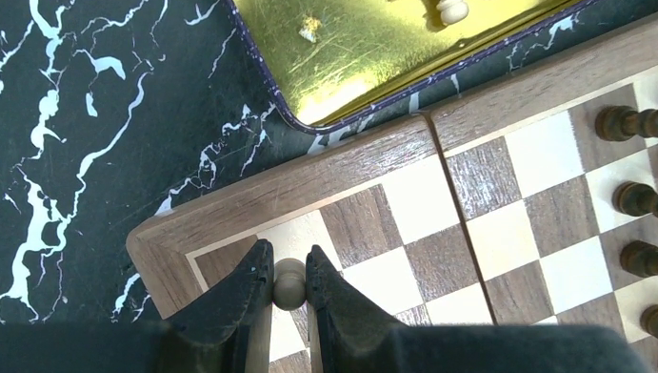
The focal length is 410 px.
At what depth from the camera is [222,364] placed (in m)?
0.044

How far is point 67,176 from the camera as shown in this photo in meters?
0.191

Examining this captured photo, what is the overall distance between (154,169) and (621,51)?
0.215m

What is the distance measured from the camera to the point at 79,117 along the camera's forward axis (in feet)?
0.615

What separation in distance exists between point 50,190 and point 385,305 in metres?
0.171

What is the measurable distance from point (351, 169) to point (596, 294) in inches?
5.28

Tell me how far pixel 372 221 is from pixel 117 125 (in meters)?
0.128

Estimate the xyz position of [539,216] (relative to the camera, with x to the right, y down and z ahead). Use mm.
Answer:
(95, 14, 194)

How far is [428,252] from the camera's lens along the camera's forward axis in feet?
0.626

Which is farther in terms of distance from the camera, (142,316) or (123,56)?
(142,316)

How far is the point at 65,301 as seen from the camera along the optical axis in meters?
0.200

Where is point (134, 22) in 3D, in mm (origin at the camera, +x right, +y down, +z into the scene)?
(-89, -75, 184)

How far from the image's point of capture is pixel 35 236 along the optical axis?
0.634 ft

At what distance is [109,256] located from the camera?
199 mm

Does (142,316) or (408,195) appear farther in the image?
(142,316)

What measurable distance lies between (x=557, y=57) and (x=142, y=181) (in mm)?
197

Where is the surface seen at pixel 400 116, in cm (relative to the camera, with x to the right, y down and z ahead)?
(3.4, -3.3, 20.3)

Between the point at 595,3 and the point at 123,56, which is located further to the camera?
the point at 595,3

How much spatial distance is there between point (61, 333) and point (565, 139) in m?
0.205

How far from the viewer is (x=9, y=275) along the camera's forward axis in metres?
0.194

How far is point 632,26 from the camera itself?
0.193 m
